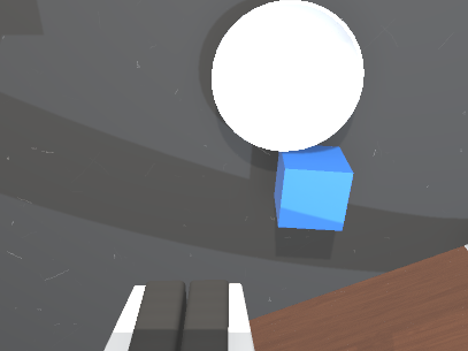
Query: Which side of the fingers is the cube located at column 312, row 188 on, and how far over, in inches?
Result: 3.0 in right
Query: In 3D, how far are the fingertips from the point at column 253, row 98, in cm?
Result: 31.9 cm
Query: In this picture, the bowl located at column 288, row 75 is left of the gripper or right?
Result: Right
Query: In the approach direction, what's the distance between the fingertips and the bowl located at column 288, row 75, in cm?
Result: 31.4 cm
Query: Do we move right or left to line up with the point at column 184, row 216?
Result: Left
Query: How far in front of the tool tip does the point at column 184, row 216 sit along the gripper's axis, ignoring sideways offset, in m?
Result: 0.316 m
